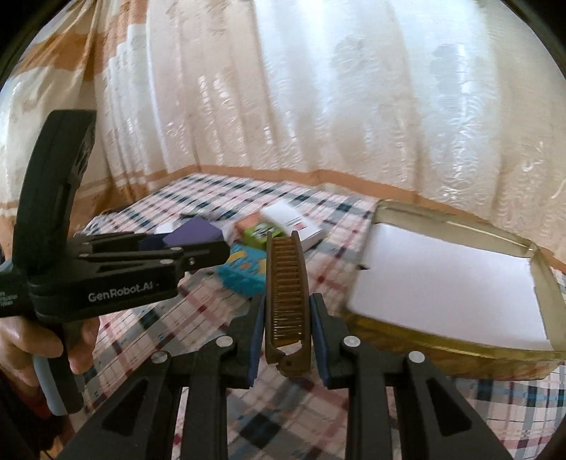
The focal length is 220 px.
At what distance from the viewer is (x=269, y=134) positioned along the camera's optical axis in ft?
1.36

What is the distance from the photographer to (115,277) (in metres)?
0.07

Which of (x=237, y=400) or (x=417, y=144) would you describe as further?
(x=417, y=144)

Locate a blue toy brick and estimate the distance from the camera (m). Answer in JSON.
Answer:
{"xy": [243, 269], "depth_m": 0.211}

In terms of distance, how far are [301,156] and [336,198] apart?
0.358 ft

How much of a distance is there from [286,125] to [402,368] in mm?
416

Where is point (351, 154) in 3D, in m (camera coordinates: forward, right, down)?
(0.360, 0.120, -0.164)

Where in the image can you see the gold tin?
(460,348)

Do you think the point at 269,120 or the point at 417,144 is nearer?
the point at 417,144

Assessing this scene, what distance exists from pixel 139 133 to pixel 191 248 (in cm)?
78.2

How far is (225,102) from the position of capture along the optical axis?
423 millimetres

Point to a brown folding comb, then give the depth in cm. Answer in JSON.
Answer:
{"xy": [287, 293], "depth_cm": 12.1}

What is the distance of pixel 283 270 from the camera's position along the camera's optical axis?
133 mm

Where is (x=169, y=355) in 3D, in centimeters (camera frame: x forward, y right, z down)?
(6.6, -4.4, 4.2)

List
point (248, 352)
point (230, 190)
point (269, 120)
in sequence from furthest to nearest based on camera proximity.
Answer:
point (230, 190)
point (269, 120)
point (248, 352)

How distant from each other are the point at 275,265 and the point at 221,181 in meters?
0.46

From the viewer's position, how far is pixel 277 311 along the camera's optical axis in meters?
0.11

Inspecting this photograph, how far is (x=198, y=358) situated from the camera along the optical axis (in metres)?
0.07

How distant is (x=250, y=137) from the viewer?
1.444 ft

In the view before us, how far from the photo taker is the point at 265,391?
138 millimetres
